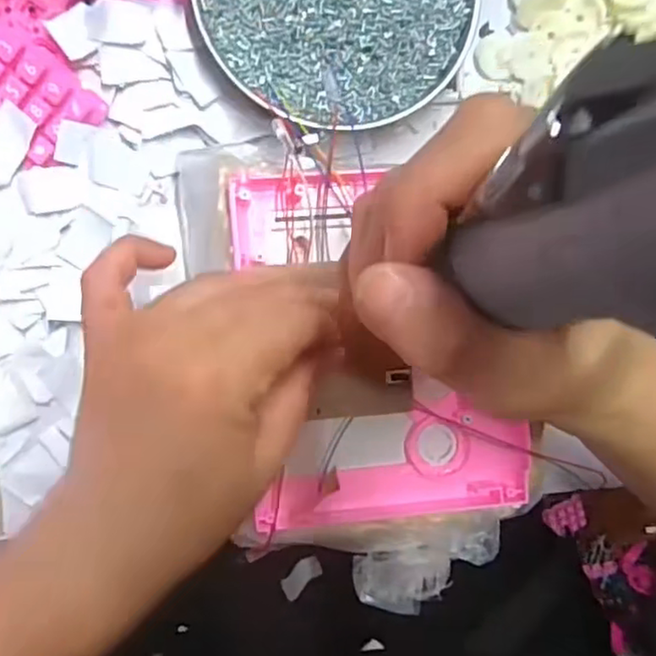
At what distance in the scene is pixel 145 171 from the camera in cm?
32.2

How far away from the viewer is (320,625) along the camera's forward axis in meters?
0.41

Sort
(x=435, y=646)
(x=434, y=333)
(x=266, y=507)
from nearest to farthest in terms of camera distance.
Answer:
(x=434, y=333) < (x=266, y=507) < (x=435, y=646)

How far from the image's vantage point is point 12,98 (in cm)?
30.2

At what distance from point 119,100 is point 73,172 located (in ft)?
0.14

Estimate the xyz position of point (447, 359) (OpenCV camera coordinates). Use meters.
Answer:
(0.028, 0.008, 0.155)

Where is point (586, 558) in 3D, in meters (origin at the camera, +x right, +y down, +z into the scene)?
(0.371, 0.335, 0.960)

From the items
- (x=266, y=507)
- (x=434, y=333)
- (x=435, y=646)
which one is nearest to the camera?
(x=434, y=333)

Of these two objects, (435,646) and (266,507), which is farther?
(435,646)

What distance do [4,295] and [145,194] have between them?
0.279 ft

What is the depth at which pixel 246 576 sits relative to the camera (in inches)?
16.58

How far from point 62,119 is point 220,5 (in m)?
0.10

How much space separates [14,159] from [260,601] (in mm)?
300

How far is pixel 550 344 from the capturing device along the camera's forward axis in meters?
0.17

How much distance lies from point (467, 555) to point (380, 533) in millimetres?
58

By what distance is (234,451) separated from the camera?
0.21 metres

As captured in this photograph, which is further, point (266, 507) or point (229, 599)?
point (229, 599)

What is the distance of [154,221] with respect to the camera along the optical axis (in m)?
0.32

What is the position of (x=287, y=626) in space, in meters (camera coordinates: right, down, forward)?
(-0.027, 0.192, 0.414)

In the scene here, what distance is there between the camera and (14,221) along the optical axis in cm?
30.9

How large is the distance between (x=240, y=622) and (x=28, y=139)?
12.23 inches

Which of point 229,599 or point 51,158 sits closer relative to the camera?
point 51,158

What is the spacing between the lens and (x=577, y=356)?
17.1cm
